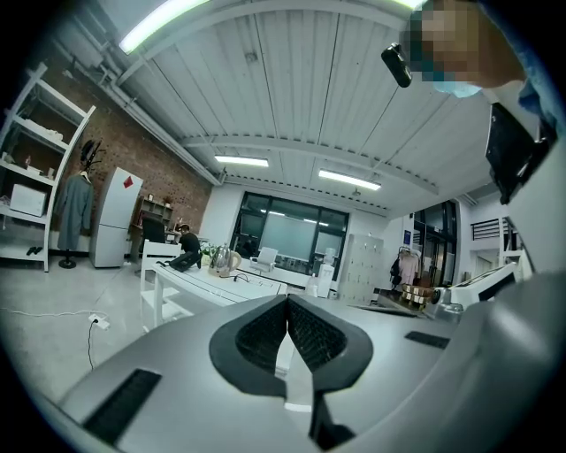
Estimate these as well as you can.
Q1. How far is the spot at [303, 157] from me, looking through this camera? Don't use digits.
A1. Four hundred eighty-six centimetres.

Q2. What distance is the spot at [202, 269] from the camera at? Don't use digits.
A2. One hundred fifty-eight centimetres.

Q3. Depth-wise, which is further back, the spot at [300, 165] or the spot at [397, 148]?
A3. The spot at [300, 165].

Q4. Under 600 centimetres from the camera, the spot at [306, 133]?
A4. Yes.

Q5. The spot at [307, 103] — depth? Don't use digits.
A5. Two hundred fifty-eight centimetres.

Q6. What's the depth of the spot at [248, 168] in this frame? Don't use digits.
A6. Six hundred fifty-three centimetres.

